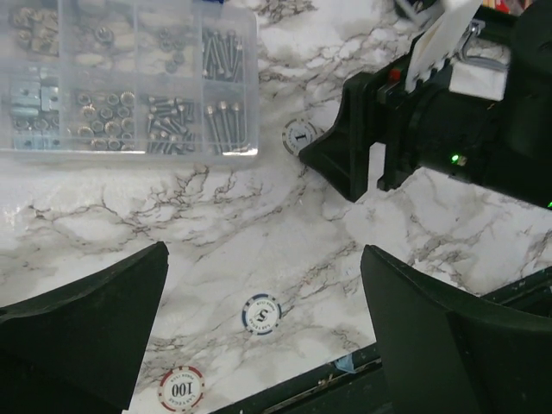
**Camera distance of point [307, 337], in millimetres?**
351 millimetres.

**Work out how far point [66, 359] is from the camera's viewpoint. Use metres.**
0.078 metres.

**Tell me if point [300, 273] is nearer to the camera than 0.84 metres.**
Yes.

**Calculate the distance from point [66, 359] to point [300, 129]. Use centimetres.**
30.9 centimetres.

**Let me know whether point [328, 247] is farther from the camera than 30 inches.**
No.

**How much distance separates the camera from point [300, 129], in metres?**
0.354 metres.

